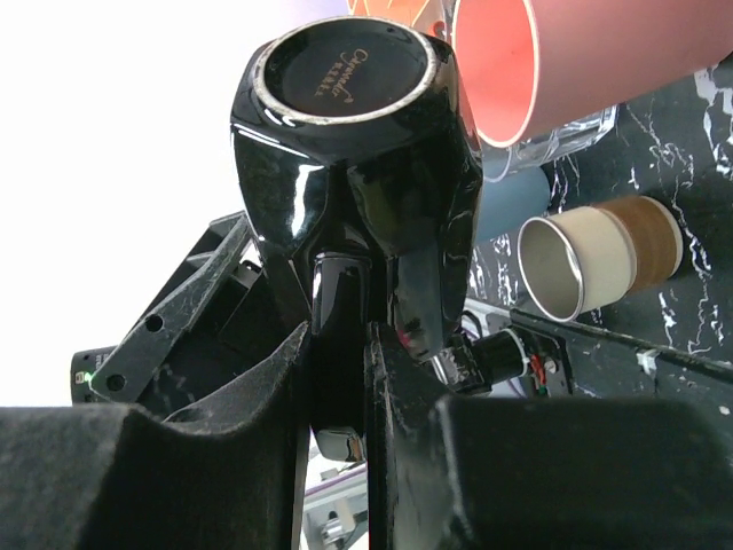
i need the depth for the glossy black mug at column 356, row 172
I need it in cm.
10.6 cm
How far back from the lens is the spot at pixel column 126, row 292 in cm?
80.2 cm
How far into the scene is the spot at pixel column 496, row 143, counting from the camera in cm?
24.1 cm
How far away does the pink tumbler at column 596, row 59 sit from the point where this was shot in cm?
19.7 cm
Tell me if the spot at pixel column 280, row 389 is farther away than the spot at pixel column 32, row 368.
Nope
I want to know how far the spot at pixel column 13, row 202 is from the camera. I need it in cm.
76.2 cm
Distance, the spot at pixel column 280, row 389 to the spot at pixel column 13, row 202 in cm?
90.9 cm
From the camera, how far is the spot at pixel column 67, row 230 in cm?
77.8 cm
